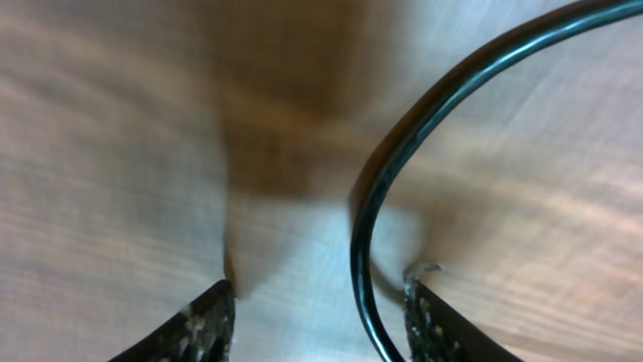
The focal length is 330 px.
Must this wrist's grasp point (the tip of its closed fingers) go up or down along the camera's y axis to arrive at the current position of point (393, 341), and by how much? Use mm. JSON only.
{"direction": "down", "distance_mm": 18}

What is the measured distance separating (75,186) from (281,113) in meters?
0.060

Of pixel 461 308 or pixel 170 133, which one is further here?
pixel 461 308

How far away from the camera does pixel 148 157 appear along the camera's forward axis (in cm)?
7.9

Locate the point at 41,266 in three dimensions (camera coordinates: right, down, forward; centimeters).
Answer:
(-8.8, 2.7, 10.1)

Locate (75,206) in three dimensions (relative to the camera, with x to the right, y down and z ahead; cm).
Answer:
(-6.7, 0.7, 8.8)

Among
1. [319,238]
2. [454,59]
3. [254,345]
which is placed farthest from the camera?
[254,345]

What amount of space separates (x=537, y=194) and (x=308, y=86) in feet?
0.194

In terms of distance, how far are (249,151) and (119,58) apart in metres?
0.033

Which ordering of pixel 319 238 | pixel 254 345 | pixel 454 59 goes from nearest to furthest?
1. pixel 454 59
2. pixel 319 238
3. pixel 254 345

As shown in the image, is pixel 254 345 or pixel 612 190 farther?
pixel 254 345

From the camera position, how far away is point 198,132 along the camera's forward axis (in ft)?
0.245

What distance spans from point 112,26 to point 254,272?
2.71 inches

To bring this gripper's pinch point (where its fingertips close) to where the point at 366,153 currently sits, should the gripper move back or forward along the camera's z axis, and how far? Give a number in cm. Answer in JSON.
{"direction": "back", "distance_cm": 2.1}

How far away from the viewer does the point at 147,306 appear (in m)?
0.107

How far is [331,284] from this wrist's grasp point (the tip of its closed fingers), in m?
0.005

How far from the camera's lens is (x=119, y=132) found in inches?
3.00

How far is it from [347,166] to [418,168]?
1.6 cm

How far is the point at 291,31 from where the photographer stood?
0.063 m

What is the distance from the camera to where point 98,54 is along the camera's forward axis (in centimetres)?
6.7

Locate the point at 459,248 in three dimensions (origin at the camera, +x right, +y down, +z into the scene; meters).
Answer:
(0.036, 0.018, 0.086)

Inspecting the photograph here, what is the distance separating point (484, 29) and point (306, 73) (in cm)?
3.5

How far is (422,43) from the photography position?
0.204 ft

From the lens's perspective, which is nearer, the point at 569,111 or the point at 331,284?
the point at 569,111

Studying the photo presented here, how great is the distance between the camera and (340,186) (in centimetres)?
7.9

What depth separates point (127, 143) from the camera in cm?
7.7

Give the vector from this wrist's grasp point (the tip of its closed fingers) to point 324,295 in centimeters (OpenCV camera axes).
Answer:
(0.1, 0.0, 0.3)
